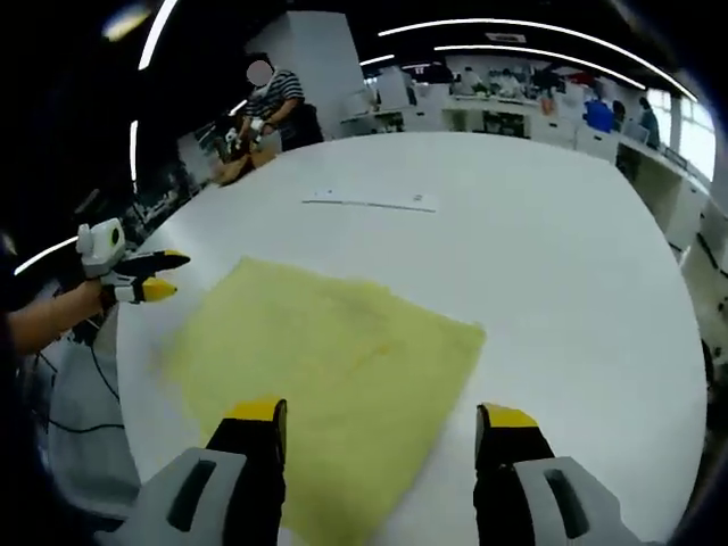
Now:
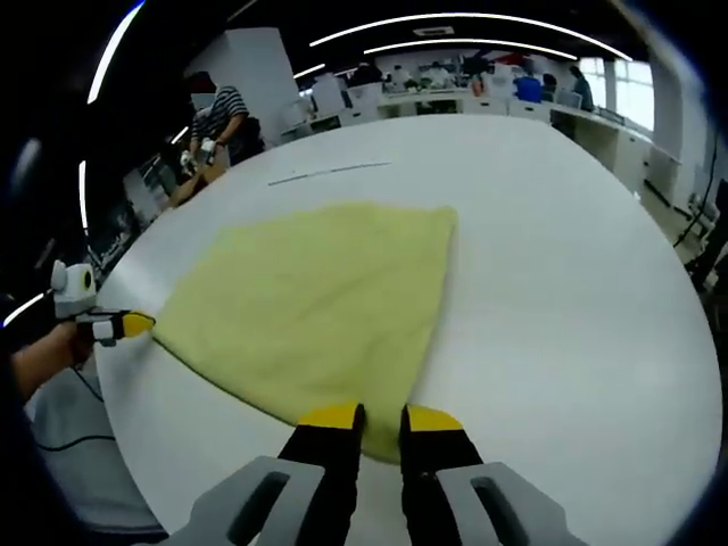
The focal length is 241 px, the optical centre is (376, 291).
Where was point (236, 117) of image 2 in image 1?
[289, 101]
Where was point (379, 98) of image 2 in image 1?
[445, 100]
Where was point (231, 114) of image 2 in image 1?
[285, 97]
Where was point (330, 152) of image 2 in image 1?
[378, 170]
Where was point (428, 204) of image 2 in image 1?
[461, 305]
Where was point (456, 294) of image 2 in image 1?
[441, 458]
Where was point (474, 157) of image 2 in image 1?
[535, 224]
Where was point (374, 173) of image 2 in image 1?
[415, 225]
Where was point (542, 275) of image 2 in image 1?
hidden
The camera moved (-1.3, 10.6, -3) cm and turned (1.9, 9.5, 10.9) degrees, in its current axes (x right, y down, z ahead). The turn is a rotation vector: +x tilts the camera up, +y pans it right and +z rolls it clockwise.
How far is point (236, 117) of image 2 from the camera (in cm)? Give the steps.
Same point in image 1: (289, 101)
Lens distortion: too large to triangulate
Depth by eye ≈ 103.8 cm
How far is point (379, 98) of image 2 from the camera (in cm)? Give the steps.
Same point in image 1: (445, 100)
Lens distortion: too large to triangulate
Depth by eye ≈ 177.8 cm
